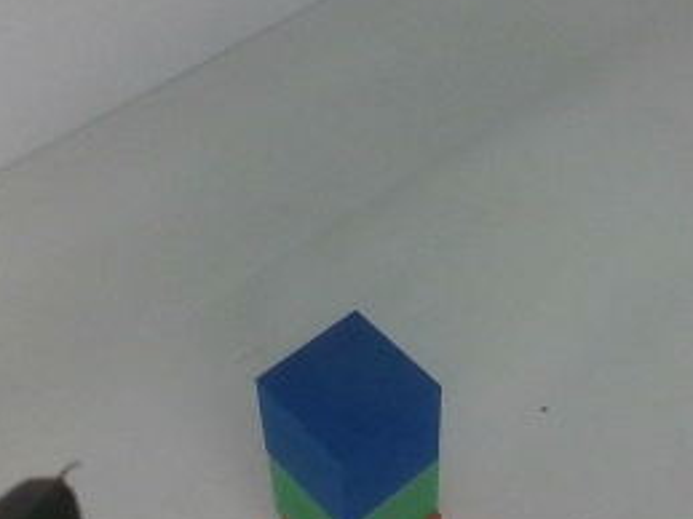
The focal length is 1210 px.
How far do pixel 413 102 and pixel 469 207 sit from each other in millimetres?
103

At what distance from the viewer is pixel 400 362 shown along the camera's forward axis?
1.499 feet

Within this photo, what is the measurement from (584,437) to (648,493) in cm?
4.3

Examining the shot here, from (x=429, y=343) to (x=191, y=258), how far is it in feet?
0.503

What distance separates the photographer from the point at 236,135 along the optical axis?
78.2 cm

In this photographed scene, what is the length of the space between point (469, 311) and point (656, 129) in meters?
0.190

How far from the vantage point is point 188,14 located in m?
0.799

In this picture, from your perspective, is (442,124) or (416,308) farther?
(442,124)

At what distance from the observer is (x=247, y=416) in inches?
25.00

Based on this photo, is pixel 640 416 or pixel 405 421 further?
pixel 640 416

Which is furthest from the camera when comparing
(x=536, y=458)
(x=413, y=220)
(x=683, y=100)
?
(x=683, y=100)

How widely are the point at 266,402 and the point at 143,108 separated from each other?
38.7 cm

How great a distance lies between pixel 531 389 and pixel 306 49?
31.7cm

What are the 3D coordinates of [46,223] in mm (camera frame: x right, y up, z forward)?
(-178, 22, 735)

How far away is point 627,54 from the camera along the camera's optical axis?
2.643 ft

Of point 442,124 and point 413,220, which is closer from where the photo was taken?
point 413,220

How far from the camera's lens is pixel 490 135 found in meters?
0.765

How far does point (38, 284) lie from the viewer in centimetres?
70.2

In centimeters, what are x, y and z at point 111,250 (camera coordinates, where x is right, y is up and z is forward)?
(-13.7, 0.6, 71.9)

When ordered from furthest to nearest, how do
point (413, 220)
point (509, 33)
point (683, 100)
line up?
point (509, 33) → point (683, 100) → point (413, 220)

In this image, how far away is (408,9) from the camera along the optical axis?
0.855 meters

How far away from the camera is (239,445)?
0.622 metres

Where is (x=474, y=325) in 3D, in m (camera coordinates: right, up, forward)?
(0.071, -0.036, 0.666)
